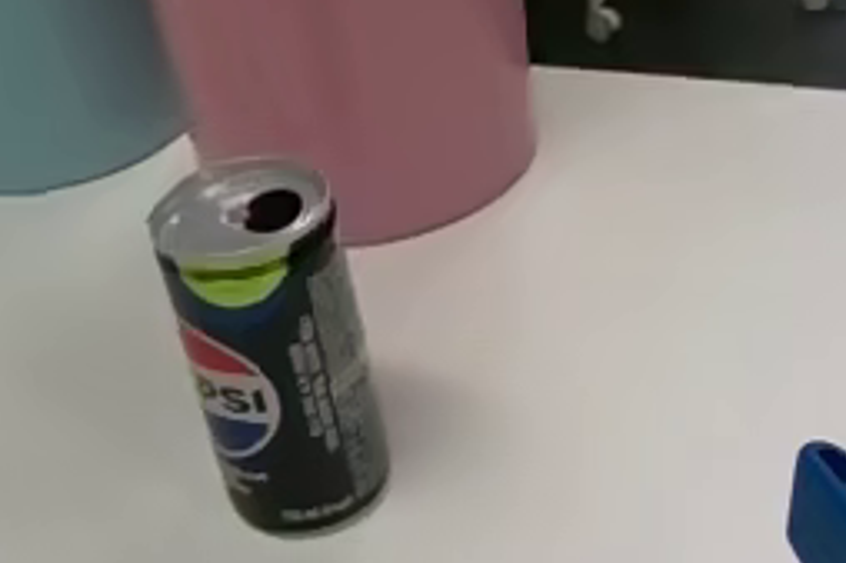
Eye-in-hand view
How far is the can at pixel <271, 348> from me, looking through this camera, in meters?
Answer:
about 0.357 meters
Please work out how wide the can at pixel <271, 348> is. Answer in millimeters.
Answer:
about 49 millimeters
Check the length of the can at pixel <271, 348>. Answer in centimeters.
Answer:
about 11.3 centimeters
